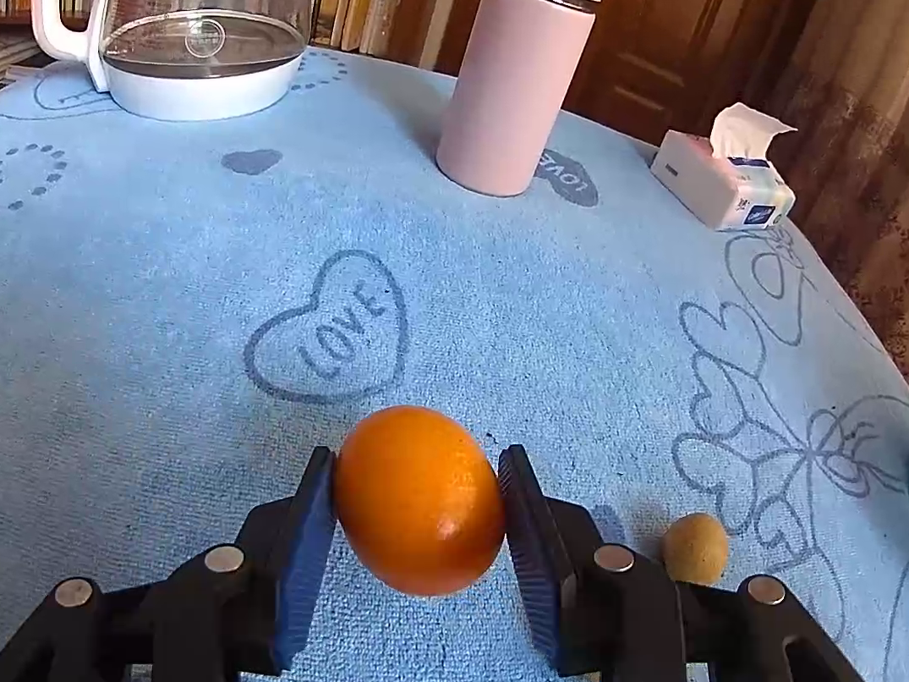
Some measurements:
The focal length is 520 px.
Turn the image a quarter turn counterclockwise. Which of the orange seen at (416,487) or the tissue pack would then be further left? The tissue pack
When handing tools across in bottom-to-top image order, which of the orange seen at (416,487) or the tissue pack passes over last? The tissue pack
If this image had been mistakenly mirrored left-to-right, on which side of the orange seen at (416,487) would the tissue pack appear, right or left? Left
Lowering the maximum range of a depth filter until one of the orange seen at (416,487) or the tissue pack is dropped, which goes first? The tissue pack
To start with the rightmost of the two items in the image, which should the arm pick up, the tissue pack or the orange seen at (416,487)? The tissue pack
